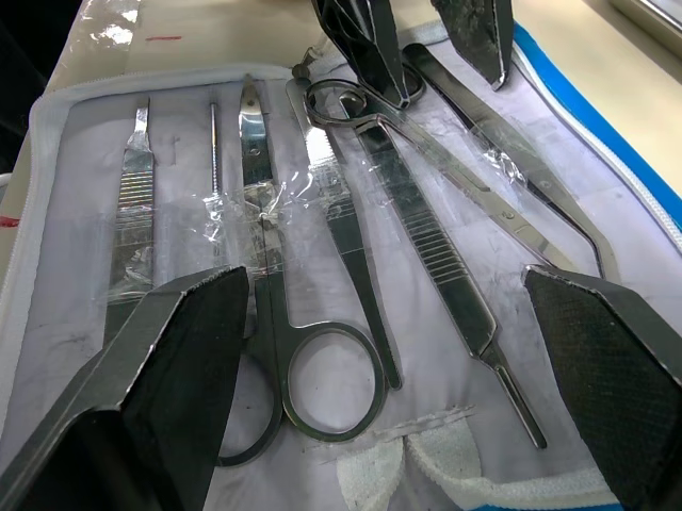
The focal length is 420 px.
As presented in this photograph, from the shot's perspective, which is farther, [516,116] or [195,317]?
[516,116]

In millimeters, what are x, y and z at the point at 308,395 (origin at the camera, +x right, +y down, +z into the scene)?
(-7, 31, 89)

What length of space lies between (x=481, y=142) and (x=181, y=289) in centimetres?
9.3

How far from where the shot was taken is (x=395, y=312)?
99 millimetres

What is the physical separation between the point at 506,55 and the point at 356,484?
5.08 inches

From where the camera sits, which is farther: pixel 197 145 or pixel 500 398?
pixel 197 145

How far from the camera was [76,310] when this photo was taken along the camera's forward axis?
98 millimetres

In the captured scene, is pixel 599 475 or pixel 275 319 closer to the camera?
pixel 599 475

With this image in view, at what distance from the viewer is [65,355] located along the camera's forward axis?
0.302ft

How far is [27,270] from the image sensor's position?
0.10 m

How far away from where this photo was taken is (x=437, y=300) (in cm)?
10.0

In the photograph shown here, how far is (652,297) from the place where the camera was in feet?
0.32

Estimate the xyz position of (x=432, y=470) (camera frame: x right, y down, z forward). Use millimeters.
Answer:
(17, 42, 79)

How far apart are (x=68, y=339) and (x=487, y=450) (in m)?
0.09

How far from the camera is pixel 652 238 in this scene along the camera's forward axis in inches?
4.12

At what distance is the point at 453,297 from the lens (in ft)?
0.32

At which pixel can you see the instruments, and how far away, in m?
[352,212], 0.115 m

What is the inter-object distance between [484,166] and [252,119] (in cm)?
7.5
